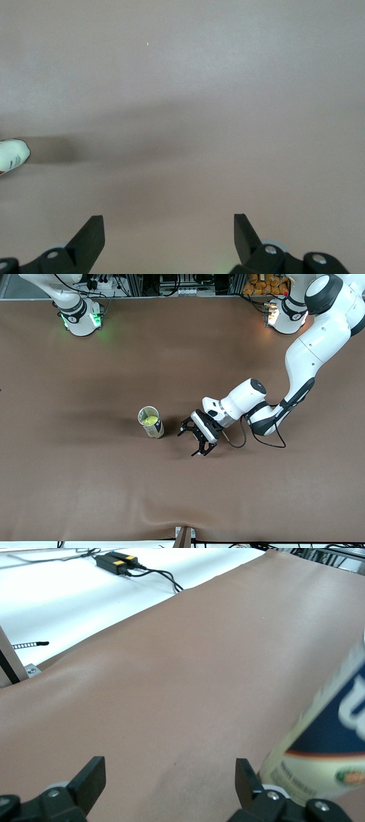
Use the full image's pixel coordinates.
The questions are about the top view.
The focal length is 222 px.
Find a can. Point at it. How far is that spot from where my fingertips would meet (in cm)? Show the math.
Where the fingertips would meet: pixel (169, 218), depth ≈ 16.4 cm
Can: pixel (13, 155), depth ≈ 51.2 cm
Ahead = object depth − fingertip depth = 51.2 − 16.4 = 34.8 cm
Right of the fingertips ≈ -39.0 cm
Down from the fingertips ≈ -1.8 cm
Total distance = √(ahead² + right² + down²) = √(34.8² + (-39.0)² + (-1.8)²) = 52.3 cm
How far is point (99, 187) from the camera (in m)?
0.602
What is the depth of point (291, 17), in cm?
49.6
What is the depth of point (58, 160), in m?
0.583
